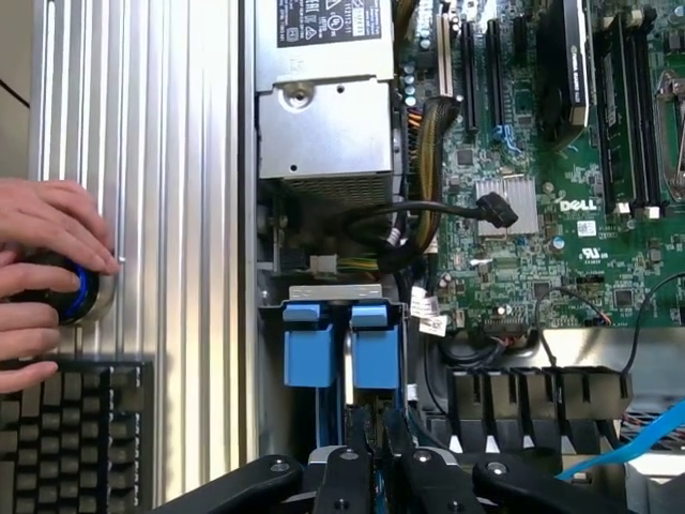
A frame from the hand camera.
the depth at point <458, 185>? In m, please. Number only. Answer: 0.333
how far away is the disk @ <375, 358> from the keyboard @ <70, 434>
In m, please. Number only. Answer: 0.295
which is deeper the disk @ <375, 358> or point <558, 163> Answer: point <558, 163>
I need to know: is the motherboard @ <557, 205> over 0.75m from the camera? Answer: nope
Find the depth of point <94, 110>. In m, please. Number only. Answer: 0.408
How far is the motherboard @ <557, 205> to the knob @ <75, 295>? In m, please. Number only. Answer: 0.403
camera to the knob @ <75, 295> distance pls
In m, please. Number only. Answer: 0.358
